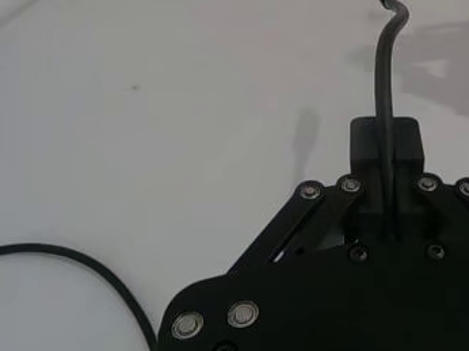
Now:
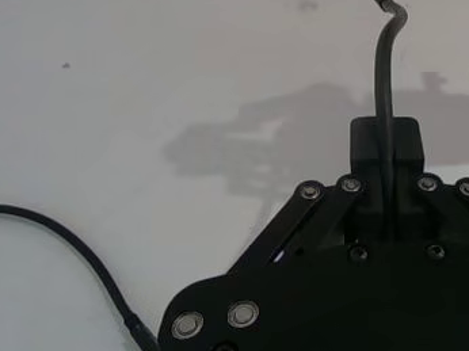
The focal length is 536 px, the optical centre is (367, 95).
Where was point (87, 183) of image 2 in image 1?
[180, 204]
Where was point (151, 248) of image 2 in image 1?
hidden
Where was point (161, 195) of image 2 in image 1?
[253, 219]
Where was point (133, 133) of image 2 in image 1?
[225, 148]
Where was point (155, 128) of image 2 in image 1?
[247, 142]
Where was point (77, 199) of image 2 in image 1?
[170, 222]
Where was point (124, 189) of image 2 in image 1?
[215, 210]
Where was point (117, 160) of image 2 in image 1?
[209, 178]
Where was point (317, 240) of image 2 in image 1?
on the gripper
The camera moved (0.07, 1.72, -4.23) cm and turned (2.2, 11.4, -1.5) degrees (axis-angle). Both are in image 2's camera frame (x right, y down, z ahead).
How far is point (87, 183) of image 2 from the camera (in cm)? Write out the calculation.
In image 1: (180, 204)
Lens distortion: small
Corrected for the turn = (180, 204) rotated by (-2.2, -11.4, 1.5) degrees = (44, 231)
Parallax in y = 231 − 183 = 48 px
Pixels from centre = 231 − 95 = 136 px
Depth = (focal length × move down − pixels from centre × move ahead) ÷ parallax = (536 × 1.72 − 136 × (-4.23)) ÷ 48 = (921.92 − (-575.28)) ÷ 48 = 1497.2 ÷ 48 = 31.2 cm
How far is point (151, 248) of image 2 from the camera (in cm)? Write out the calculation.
In image 1: hidden, so can't triangulate
Estimated depth ≈ 28.8 cm
